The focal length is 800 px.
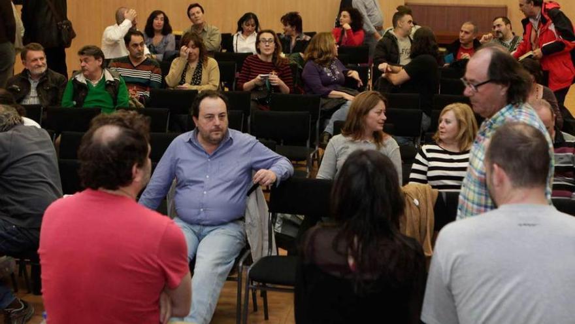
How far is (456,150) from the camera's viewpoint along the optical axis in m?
4.80

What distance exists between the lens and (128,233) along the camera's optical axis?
7.47 feet

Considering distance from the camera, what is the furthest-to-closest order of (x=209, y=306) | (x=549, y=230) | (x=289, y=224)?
(x=289, y=224)
(x=209, y=306)
(x=549, y=230)

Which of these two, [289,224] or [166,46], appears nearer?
[289,224]

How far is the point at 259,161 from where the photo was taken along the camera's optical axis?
4434mm

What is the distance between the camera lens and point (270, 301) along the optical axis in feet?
15.9

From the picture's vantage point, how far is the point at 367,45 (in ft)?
36.7

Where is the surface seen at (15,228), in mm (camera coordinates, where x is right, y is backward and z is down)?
(-1456, -4266, 357)

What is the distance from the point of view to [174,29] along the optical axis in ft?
45.4

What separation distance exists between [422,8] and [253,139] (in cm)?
1009

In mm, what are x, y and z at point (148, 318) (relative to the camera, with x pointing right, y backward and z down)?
(-412, -2365, 463)

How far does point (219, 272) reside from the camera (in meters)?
4.10

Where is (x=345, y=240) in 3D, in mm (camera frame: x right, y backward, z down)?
(171, -2361, 232)

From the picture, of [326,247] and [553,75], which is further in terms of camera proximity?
[553,75]

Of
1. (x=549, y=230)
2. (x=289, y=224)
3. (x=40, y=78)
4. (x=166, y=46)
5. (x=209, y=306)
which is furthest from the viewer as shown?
(x=166, y=46)

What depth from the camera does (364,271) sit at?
233cm

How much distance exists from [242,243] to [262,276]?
0.41 meters

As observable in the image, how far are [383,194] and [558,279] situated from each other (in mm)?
573

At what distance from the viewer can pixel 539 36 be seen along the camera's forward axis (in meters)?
8.32

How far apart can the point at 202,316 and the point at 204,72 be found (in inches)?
180

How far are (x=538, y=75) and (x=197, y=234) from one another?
9.91ft

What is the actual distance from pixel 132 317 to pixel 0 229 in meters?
2.20

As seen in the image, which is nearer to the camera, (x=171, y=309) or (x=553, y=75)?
(x=171, y=309)
